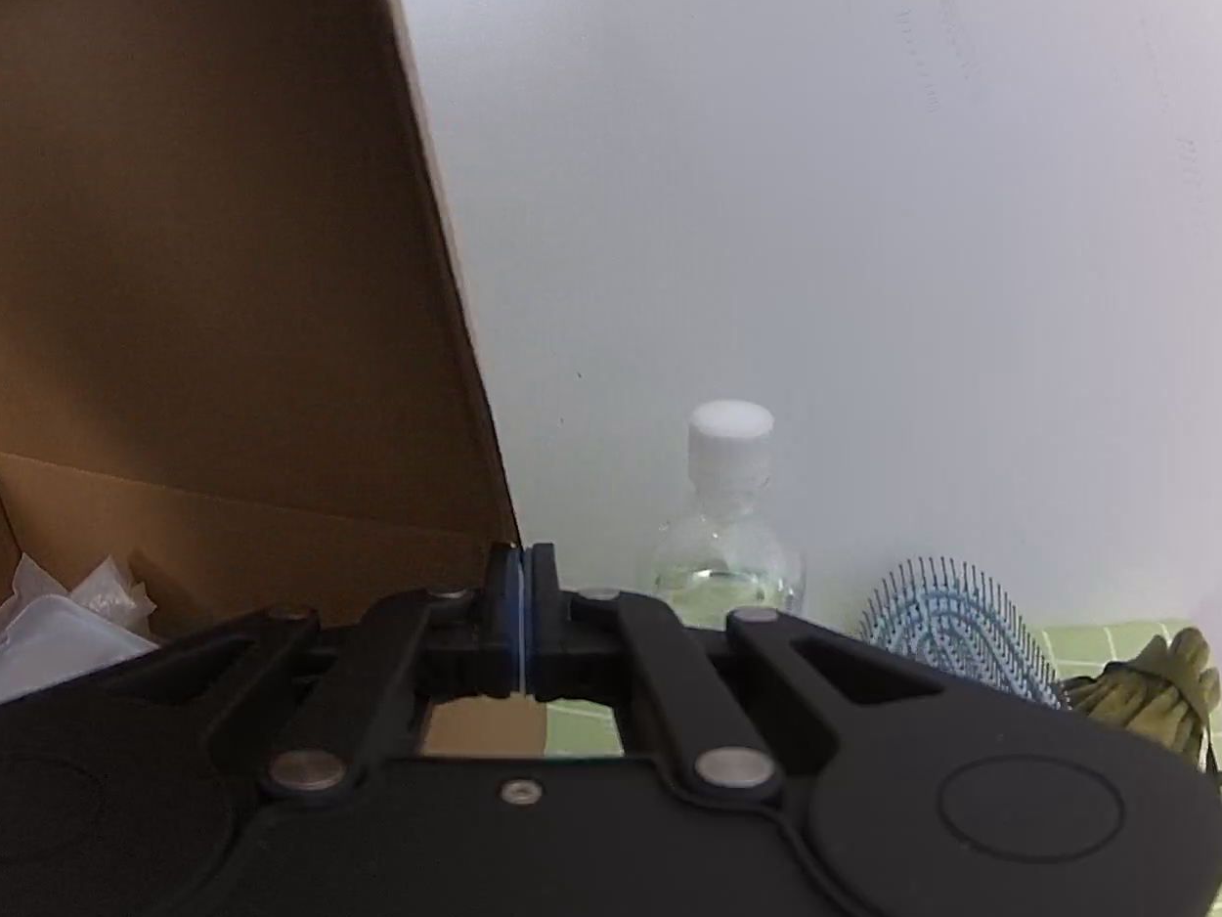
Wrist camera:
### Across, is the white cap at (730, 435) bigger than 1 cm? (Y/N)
Y.

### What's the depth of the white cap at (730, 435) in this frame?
21.3 cm.

